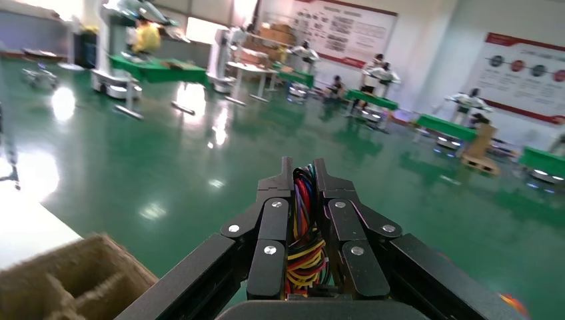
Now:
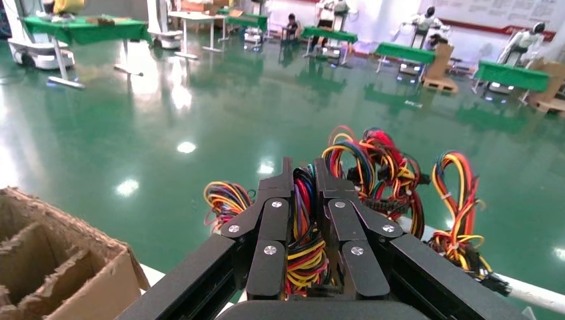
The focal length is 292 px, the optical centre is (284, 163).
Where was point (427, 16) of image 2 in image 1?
[470, 95]
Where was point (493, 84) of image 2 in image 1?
[537, 171]
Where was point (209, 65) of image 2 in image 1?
[254, 111]
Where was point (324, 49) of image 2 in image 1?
[364, 112]
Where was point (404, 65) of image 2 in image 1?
[443, 139]
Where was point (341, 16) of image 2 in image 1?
[385, 84]
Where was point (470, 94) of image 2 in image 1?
[512, 178]
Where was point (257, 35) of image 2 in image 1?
[302, 91]
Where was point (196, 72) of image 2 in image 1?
[241, 116]
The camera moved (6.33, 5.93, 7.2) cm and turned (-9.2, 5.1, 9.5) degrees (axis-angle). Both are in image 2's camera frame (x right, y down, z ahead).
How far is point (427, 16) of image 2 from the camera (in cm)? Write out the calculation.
Match in image 1: (470, 95)
Lens distortion: small
Without the rotation = (470, 95) rotated by (9.2, -5.1, -9.5) degrees = (428, 20)
Shift in y = 20 - 16 = 4 px, too small to triangulate
Depth ≈ 641.8 cm
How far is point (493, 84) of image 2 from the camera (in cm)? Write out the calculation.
Match in image 1: (537, 171)
Lens distortion: small
Without the rotation = (537, 171) rotated by (9.2, -5.1, -9.5) degrees = (493, 87)
Shift in y = 87 - 84 = 3 px, too small to triangulate
Depth ≈ 601.3 cm
